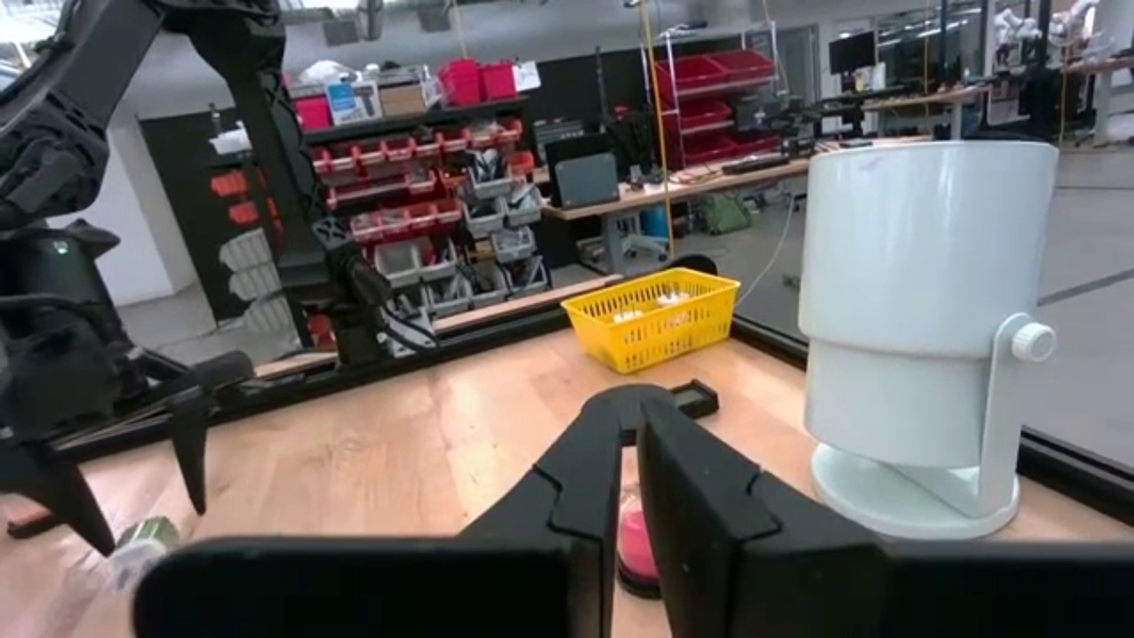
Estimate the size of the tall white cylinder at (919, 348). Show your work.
Actual span ≈ 15.0 cm
Edges: (911, 466), (934, 142)
Apparent span = √((934 − 911)² + (466 − 142)²) = 325 px
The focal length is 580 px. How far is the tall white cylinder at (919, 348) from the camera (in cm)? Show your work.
Distance = focal length × actual span ÷ apparent span = 580 × 15.0 ÷ 325 = 26.8 cm
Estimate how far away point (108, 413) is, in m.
0.36
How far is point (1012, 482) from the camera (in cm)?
28.7
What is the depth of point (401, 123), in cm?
205.1
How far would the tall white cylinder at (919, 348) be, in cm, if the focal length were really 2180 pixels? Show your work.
Distance = focal length × actual span ÷ apparent span = 2180 × 15.0 ÷ 325 = 100.6 cm
